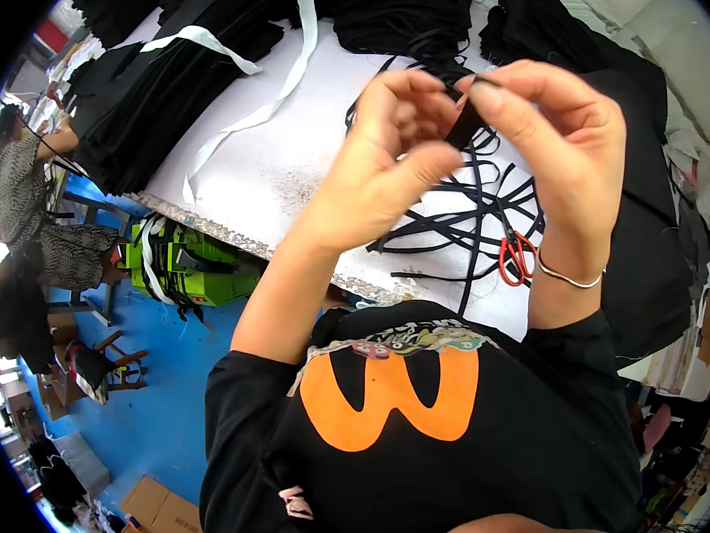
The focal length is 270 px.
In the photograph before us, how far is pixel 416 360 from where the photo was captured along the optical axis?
0.725ft

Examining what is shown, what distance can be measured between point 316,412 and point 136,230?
1.147 metres

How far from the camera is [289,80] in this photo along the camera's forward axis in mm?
536

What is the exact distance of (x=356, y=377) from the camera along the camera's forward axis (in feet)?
0.663

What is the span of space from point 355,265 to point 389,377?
1.059 feet

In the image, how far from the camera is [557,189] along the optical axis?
0.313 feet

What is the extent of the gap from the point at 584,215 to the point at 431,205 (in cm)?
42.8

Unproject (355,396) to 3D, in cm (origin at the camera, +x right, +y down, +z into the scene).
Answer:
(-0.1, 9.8, 18.9)

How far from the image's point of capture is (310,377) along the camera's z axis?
20.8 cm

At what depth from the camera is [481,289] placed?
50.4cm

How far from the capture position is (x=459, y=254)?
0.510 meters

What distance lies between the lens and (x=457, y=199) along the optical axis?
0.516m

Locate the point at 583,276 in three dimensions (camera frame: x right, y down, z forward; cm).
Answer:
(16.8, 0.7, 14.9)

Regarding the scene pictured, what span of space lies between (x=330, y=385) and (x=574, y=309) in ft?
0.776

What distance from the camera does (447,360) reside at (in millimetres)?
209

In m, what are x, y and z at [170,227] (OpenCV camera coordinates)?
(-0.685, -0.143, 0.830)
